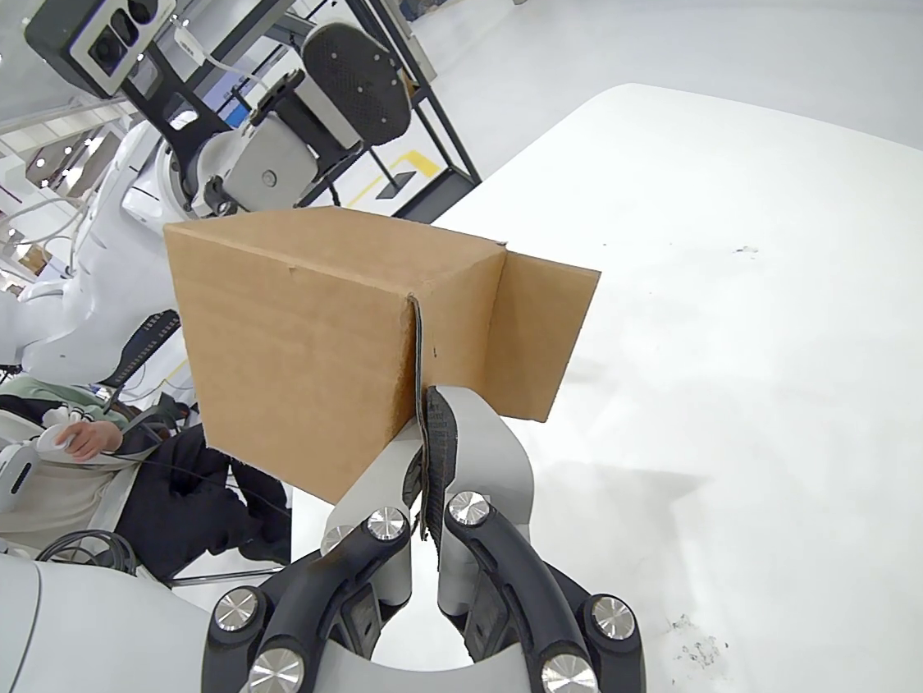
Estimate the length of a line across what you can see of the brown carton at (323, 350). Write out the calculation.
Real size ≈ 15.4 cm
Endpoints: (182, 318), (552, 403)
Size in the image = √((552 - 182)² + (403 - 318)²) = 380 px
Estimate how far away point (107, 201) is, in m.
0.304
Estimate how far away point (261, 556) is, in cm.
101.1
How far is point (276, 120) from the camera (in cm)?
20.7
